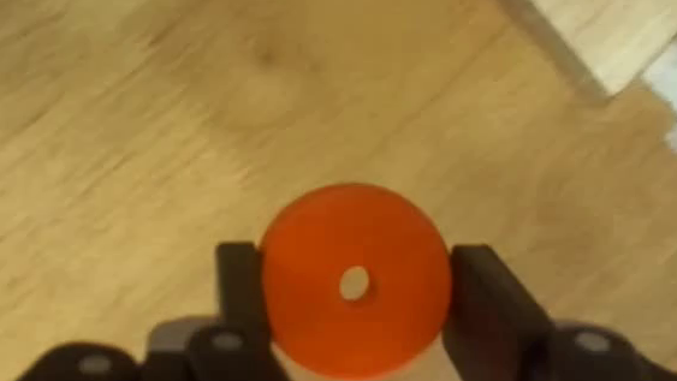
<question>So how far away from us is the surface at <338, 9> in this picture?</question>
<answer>25.0 centimeters</answer>
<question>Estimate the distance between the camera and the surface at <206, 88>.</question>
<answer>23.9 centimeters</answer>
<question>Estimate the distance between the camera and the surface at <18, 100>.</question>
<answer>22.3 centimeters</answer>
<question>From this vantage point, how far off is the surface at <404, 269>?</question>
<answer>16.6 centimeters</answer>
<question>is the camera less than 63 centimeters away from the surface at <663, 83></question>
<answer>yes</answer>
